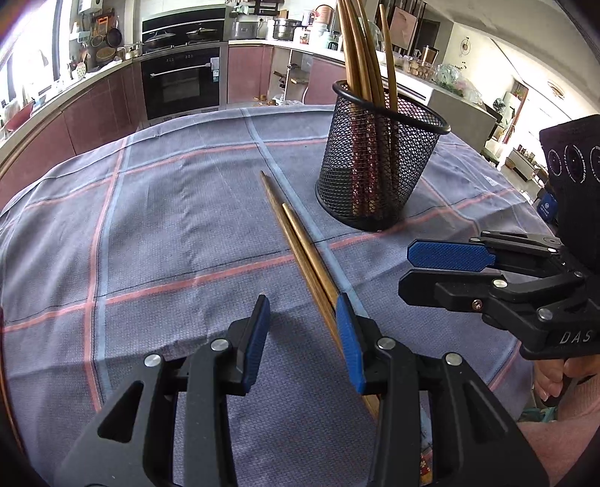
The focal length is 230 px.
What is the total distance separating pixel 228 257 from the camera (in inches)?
5.70

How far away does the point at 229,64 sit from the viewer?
5.218 ft

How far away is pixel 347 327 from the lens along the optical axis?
0.093 metres

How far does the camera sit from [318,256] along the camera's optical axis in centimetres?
15.7

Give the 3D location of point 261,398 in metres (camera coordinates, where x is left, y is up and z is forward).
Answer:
(0.020, -0.078, 0.095)

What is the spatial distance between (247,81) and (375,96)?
2.290m

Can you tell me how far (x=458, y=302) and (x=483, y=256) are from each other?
5.7cm

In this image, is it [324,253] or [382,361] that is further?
[324,253]

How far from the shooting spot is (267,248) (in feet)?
0.509

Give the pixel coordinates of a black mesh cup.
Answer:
[379,161]

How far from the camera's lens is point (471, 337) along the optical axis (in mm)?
127

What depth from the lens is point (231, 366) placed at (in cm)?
6.9

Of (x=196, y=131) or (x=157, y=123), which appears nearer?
(x=196, y=131)

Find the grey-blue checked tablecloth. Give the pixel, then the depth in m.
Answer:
(169,225), 0.153 m

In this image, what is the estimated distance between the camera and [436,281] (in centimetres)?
9.3

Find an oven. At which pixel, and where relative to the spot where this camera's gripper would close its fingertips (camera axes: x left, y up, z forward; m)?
(182, 81), offset (1.102, 1.526, 1.397)

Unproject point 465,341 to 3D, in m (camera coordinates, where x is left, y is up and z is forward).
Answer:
(-0.118, -0.071, 0.125)

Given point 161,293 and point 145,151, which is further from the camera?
point 145,151

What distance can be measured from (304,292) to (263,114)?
0.253m

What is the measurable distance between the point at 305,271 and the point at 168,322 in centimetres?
9.0
